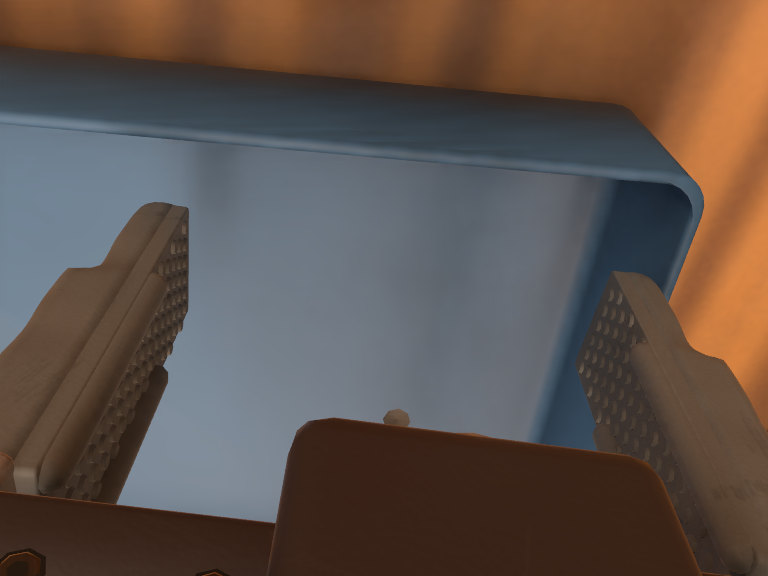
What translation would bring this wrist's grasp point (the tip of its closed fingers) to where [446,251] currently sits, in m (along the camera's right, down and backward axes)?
(0.016, -0.012, -0.049)

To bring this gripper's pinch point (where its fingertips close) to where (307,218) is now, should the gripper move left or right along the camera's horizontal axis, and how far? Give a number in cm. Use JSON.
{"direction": "left", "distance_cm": 2.5}

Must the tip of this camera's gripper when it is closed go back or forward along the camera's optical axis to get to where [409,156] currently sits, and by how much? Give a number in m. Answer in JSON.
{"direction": "back", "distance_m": 0.018}

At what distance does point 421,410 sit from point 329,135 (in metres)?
0.13

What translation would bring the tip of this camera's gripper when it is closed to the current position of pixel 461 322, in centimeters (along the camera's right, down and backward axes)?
(2.3, 1.1, -6.3)

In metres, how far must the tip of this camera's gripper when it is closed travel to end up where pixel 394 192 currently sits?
0.05

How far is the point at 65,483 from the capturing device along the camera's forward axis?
0.289 ft

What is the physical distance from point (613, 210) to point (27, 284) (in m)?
0.18

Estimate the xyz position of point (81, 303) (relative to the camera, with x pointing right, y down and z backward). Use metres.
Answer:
(-0.050, 0.003, -0.112)

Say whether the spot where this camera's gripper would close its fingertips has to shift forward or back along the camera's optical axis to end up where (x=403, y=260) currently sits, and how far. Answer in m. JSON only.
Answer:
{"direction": "forward", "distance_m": 0.050}

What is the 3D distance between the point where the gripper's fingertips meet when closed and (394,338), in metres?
0.07

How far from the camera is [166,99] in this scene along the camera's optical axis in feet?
0.49

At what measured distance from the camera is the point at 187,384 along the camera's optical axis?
0.777ft

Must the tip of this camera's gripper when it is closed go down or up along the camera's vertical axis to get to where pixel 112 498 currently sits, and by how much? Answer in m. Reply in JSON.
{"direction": "down", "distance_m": 0.034}

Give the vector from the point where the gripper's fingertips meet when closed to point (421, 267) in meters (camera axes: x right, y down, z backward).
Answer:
(0.009, -0.007, -0.052)

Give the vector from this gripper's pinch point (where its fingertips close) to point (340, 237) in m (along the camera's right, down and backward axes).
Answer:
(-0.016, -0.016, -0.046)

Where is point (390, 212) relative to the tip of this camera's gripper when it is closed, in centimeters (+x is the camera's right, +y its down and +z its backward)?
(-0.1, -2.3, -4.1)

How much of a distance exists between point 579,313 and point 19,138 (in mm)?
171

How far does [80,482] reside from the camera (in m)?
0.10

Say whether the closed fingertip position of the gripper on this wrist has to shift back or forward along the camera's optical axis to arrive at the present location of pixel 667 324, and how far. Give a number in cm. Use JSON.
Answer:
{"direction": "back", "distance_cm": 2.1}
